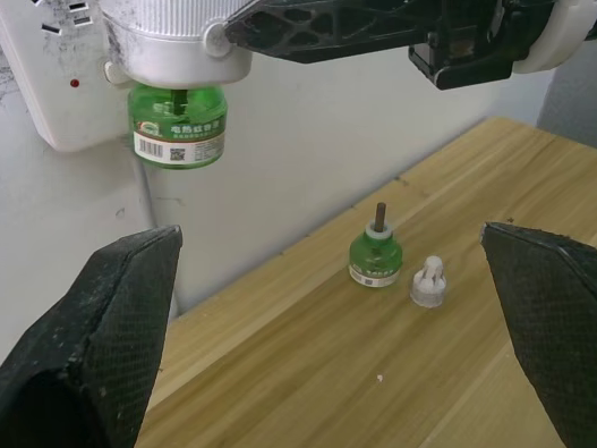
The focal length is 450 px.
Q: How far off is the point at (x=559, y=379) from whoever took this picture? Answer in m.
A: roughly 0.075 meters
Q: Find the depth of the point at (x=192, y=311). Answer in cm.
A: roughly 37.8 centimeters
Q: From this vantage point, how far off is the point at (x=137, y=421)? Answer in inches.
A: roughly 2.9 inches
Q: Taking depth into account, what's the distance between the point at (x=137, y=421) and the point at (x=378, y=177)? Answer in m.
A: roughly 0.445 meters
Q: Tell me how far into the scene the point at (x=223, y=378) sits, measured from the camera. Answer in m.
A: roughly 0.333 meters
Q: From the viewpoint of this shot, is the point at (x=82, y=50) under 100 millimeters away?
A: no
